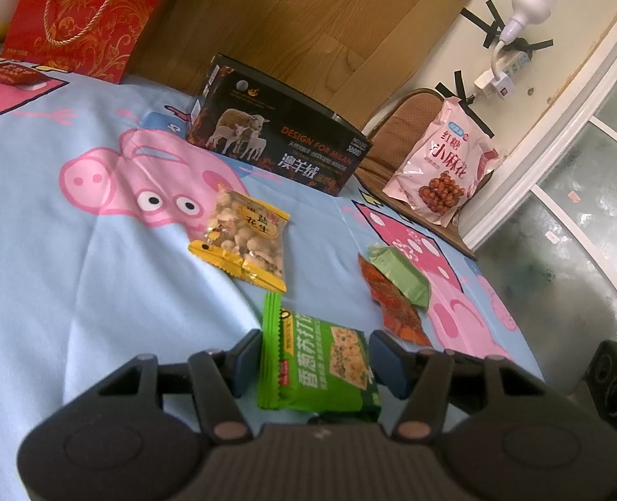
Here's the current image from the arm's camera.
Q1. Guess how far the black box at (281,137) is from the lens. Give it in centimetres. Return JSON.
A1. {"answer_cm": 30.8}

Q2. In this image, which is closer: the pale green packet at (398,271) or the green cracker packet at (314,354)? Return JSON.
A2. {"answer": "green cracker packet"}

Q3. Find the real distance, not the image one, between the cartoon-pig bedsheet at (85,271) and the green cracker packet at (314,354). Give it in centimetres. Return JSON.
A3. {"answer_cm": 12.2}

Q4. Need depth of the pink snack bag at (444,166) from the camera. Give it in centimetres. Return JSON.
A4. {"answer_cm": 52.9}

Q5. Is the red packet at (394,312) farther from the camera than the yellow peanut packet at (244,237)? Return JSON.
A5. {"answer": true}

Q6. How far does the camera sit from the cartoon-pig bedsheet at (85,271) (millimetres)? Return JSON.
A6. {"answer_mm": 123}

